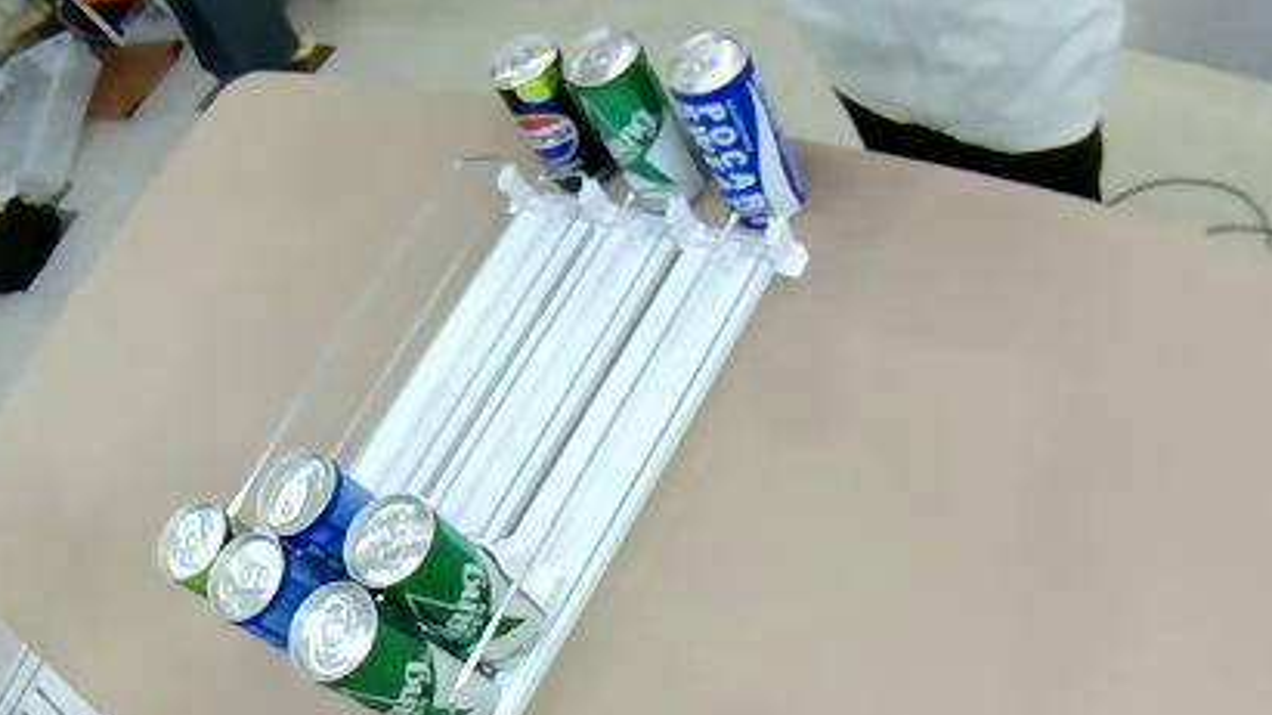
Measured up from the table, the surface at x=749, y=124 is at 4 inches.
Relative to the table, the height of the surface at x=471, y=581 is 4 inches.
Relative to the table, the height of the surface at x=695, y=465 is 0 inches.
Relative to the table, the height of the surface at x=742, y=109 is 4 inches.
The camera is 22 inches above the table.
